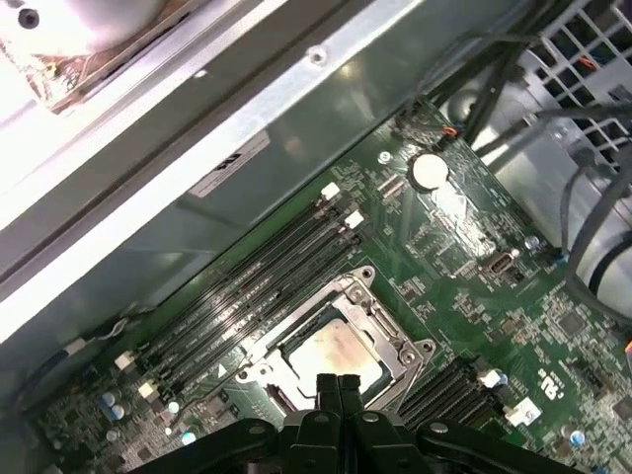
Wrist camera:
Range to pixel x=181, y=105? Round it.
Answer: 3in.
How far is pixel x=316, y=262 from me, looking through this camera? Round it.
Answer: 9in.
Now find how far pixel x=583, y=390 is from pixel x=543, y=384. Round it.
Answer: 1in.
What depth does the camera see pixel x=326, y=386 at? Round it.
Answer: 6in.
